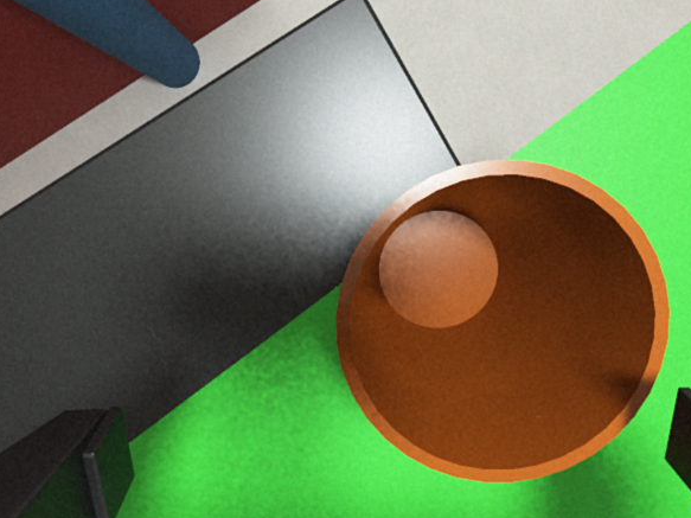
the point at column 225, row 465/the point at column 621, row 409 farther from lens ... The point at column 225, row 465.
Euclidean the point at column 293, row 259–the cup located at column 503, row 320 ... 8.0 centimetres.
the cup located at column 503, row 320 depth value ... 20.1 centimetres.
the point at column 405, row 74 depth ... 21.6 centimetres.
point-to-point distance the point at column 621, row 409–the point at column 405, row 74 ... 13.8 centimetres.
